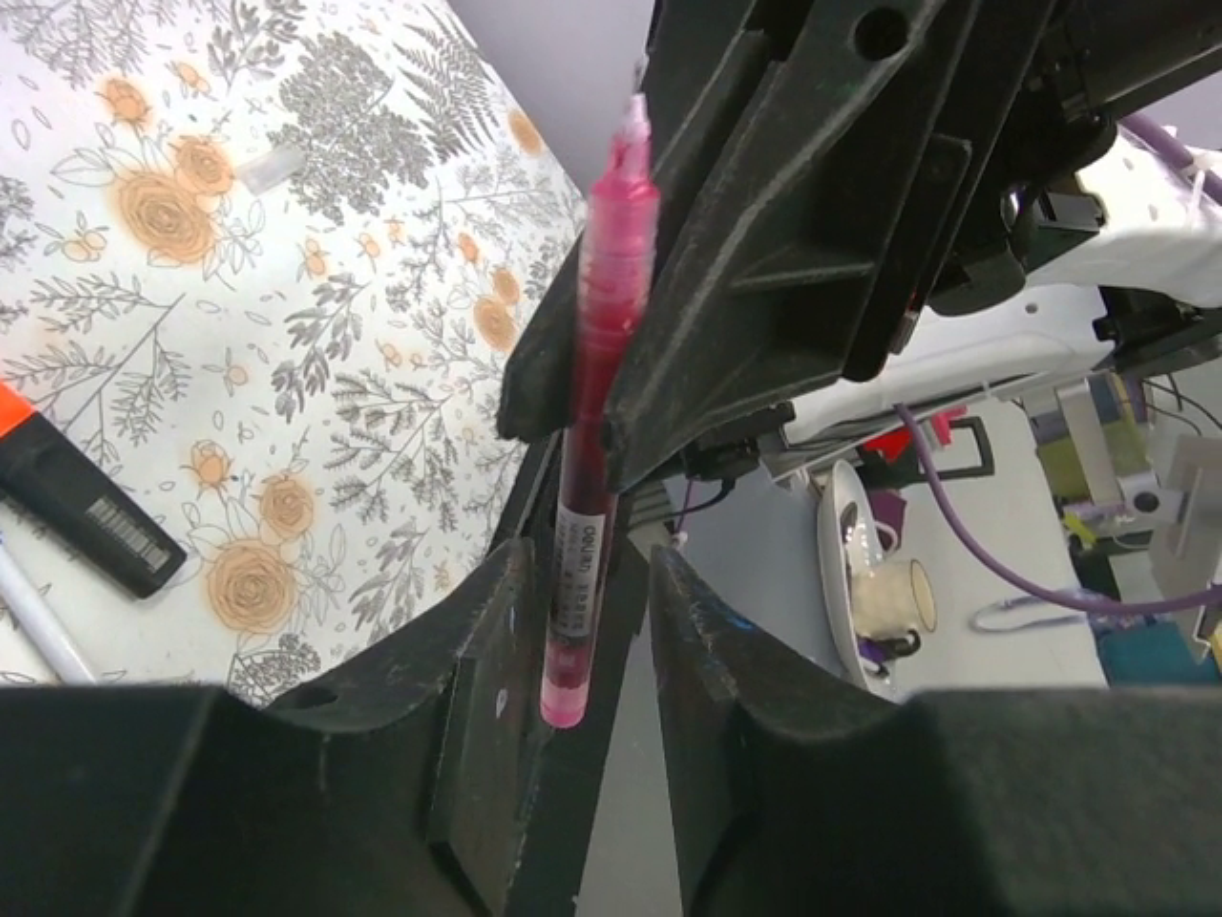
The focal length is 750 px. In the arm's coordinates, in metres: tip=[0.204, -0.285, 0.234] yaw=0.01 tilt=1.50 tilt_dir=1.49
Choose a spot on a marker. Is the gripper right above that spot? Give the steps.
Marker: at (48, 476)
Going straight down, the gripper lands at: (100, 719)
Gap right in the image: about -0.049 m
Gap up in the image: about 0.068 m
Image right, in the arm's axes = (cos(yaw), sin(yaw)) = (cos(0.01), sin(0.01)) = (1.000, 0.010)
Image up, in the arm's axes = (-sin(yaw), cos(yaw)) = (-0.010, 1.000)
Move = gap right * image right + gap up * image up = -0.049 * (1.000, 0.010) + 0.068 * (-0.010, 1.000) = (-0.050, 0.068) m
Goal = tip + move = (0.204, -0.285) + (-0.050, 0.068) = (0.154, -0.217) m
Length of the move = sqrt((-0.050)^2 + 0.068^2) = 0.084 m
Lined up (within 0.02 m)? 0.084 >= 0.02, so no
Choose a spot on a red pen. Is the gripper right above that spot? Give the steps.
Red pen: at (617, 247)
Going straight down, the gripper lands at: (100, 719)
Gap right in the image: about -0.055 m (as if seen from straight overhead; perspective puts the point's pixel right of the landing spot)
Gap up in the image: about 0.008 m
Image right, in the arm's axes = (cos(yaw), sin(yaw)) = (cos(0.01), sin(0.01)) = (1.000, 0.010)
Image up, in the arm's axes = (-sin(yaw), cos(yaw)) = (-0.010, 1.000)
Move = gap right * image right + gap up * image up = -0.055 * (1.000, 0.010) + 0.008 * (-0.010, 1.000) = (-0.055, 0.007) m
Goal = tip + move = (0.204, -0.285) + (-0.055, 0.007) = (0.149, -0.278) m
Length of the move = sqrt((-0.055)^2 + 0.007^2) = 0.055 m
Lined up (within 0.02 m)? 0.055 >= 0.02, so no
